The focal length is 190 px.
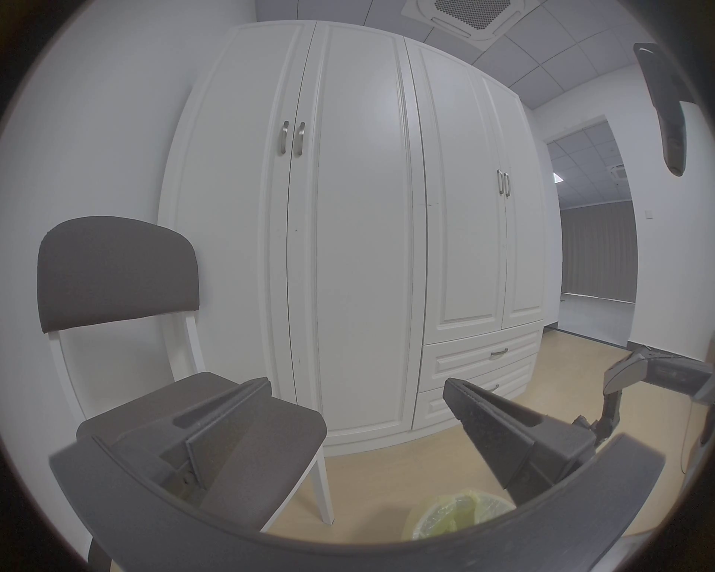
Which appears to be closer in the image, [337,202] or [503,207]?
[337,202]

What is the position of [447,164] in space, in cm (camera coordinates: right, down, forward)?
(30.5, -41.6, 54.4)

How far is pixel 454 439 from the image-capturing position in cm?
61.9

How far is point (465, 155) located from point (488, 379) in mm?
901

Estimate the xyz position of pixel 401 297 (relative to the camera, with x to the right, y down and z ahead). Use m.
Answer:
(0.128, 0.029, 0.552)

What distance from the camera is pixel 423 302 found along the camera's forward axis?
57.1 centimetres

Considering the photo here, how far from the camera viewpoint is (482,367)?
2.180 feet

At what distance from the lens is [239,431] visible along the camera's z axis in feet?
0.20

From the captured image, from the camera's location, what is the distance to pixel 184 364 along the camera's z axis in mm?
424

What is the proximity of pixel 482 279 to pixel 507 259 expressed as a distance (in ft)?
0.55

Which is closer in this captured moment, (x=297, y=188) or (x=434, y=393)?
(x=297, y=188)

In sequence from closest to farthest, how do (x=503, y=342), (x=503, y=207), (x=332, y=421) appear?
1. (x=332, y=421)
2. (x=503, y=207)
3. (x=503, y=342)

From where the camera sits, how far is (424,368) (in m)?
0.60

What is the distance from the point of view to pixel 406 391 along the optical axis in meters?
0.59

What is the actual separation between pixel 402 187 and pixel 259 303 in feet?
1.69

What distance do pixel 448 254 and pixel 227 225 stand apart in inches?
25.35

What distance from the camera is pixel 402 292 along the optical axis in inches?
21.71

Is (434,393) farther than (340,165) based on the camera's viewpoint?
Yes

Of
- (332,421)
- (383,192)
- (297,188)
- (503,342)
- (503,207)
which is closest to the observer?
(297,188)

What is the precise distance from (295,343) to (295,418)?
23.4 cm

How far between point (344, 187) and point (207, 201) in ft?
1.21

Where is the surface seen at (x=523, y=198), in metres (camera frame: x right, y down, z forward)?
(0.745, -0.401, 0.646)

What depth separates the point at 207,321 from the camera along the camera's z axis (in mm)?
435
